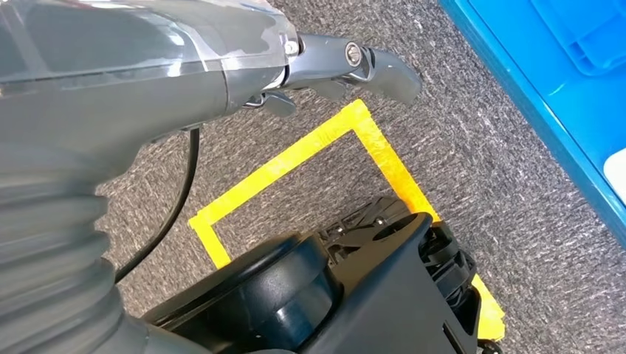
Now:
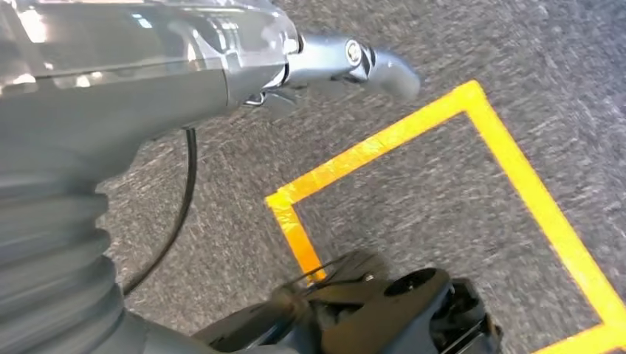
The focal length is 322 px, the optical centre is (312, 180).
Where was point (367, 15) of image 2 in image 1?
out of view
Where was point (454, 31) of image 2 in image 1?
out of view
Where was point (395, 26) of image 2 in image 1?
out of view
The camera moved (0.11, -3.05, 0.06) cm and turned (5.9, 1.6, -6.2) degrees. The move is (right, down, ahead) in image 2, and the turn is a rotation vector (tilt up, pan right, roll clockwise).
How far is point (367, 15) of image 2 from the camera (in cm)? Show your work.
Same point in image 1: out of view, so can't triangulate
Depth ≈ 47.9 cm
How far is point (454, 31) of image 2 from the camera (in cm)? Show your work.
Same point in image 1: out of view, so can't triangulate
Depth ≈ 45.3 cm
